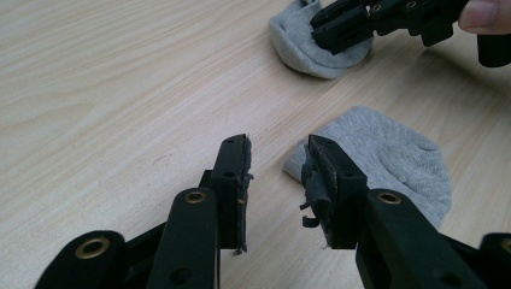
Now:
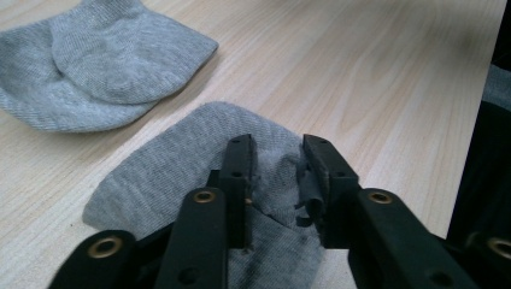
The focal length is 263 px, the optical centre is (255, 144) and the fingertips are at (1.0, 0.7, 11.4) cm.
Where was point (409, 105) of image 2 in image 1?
[493, 133]
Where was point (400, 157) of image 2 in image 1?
[487, 169]
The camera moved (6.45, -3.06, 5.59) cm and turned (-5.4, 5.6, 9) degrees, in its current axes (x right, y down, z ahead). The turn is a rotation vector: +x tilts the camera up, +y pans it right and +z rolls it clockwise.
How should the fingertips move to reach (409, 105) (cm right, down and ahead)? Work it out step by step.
Match in image 1: (493, 133)
Lens distortion: small
With the camera's turn undone = (493, 133) rotated by (5.4, -5.6, -9) degrees = (447, 77)
Parallax in x = 447 - 409 = 38 px
Pixels from centre = 447 - 255 = 192 px
Depth = (focal length · move right - pixels from centre · move ahead) / parallax = (263 · 6.45 - 192 · 5.59) / 38 = (1696.35 - 1073.28) / 38 = 623.07 / 38 = 16.4 cm
Right of the camera = (x - centre x) · depth / focal length = (409 - 255) · 16.4 / 263 = 9.6 cm
Down from the camera = (y - centre y) · depth / focal length = (105 - 144) · 16.4 / 263 = -2.4 cm
From the fingertips = (right, down, depth) - fingertips = (9.6, -2.4, 16.4) - (1.0, 0.7, 11.4) = (8.6, -3.1, 5.0) cm
Between the fingers? no
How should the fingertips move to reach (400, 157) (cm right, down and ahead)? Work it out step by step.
Match in image 1: (487, 169)
Lens distortion: small
With the camera's turn undone = (487, 169) rotated by (5.4, -5.6, -9) degrees = (444, 111)
Parallax in y = 111 - 157 = -46 px
Pixels from centre = 111 - 144 = -33 px
Depth = (focal length · move down - pixels from centre · move ahead) / parallax = (263 · (-3.06) - (-33) · 5.59) / (-46) = (-804.78 - (-184.47)) / (-46) = -620.31 / (-46) = 13.5 cm
Right of the camera = (x - centre x) · depth / focal length = (400 - 255) · 13.5 / 263 = 7.4 cm
Down from the camera = (y - centre y) · depth / focal length = (157 - 144) · 13.5 / 263 = 0.7 cm
From the fingertips = (right, down, depth) - fingertips = (7.4, 0.7, 13.5) - (1.0, 0.7, 11.4) = (6.4, 0.0, 2.1) cm
Between the fingers? no
